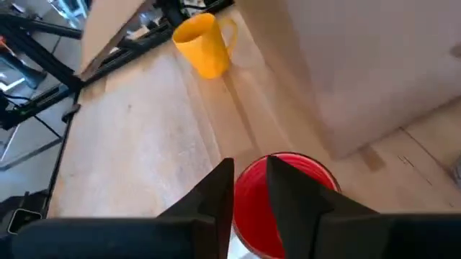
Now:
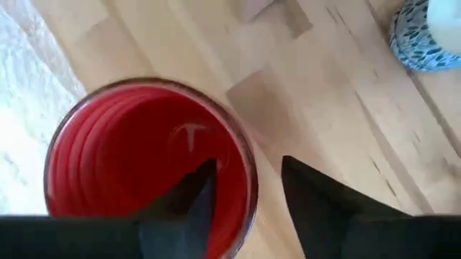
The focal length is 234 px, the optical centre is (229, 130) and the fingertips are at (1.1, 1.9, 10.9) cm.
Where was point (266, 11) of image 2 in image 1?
[351, 155]
